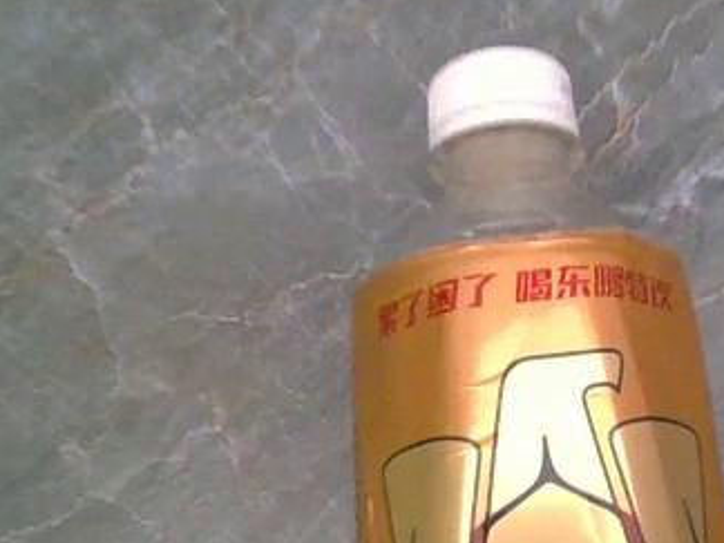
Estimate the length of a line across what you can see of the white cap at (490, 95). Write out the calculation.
Actual size ≈ 2.8 cm
Edges: (428, 102), (571, 88)
Size in the image = sqrt((571 - 428)^2 + (102 - 88)^2) = 144 px
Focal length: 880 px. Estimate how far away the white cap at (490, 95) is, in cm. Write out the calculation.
Depth = focal length * actual size / size in the image = 880 * 2.8 / 144 = 17.1 cm
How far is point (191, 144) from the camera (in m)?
0.215
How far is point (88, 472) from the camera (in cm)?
20.0
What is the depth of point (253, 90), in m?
0.217
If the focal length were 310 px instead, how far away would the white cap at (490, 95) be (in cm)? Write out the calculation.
Depth = focal length * actual size / size in the image = 310 * 2.8 / 144 = 6.0 cm
